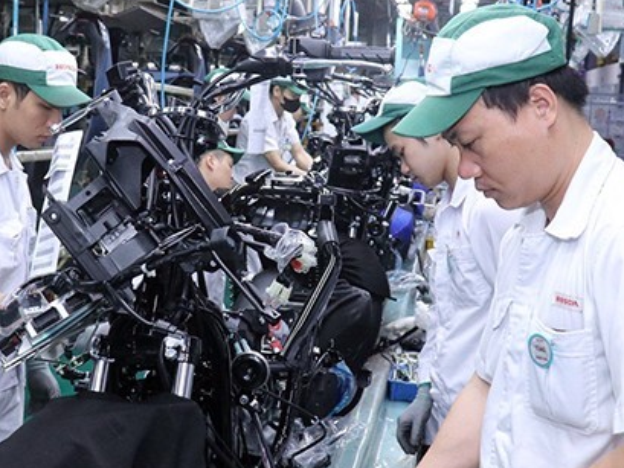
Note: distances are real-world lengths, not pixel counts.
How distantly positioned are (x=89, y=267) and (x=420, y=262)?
6724mm

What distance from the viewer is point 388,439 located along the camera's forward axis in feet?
16.2

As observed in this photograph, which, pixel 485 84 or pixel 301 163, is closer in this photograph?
pixel 485 84

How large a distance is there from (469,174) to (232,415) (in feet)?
4.37

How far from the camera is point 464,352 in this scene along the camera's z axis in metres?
3.15

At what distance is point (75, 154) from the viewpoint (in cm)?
223

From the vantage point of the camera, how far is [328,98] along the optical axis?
5323mm

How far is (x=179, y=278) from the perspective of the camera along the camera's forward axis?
8.32 feet

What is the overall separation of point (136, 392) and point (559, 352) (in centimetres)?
126

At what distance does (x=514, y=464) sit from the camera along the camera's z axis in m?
1.75

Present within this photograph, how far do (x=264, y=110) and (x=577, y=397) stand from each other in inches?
259

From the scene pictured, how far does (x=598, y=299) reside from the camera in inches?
61.4

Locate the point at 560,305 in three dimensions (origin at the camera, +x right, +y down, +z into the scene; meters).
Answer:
(0.41, 0.12, 1.64)

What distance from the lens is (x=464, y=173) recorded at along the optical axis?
1690mm

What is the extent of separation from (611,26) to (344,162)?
3423 mm

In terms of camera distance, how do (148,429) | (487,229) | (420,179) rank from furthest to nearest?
(420,179)
(487,229)
(148,429)

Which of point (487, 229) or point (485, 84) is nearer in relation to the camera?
point (485, 84)

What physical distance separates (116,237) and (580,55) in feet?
28.4

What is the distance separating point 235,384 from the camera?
2.77 metres

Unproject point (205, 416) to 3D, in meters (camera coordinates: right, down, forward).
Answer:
(-0.29, 0.50, 2.53)

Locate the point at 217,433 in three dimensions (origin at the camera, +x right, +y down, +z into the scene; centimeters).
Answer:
(-27, 58, 269)

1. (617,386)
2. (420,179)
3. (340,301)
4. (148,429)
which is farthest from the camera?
(340,301)

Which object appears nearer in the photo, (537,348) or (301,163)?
(537,348)
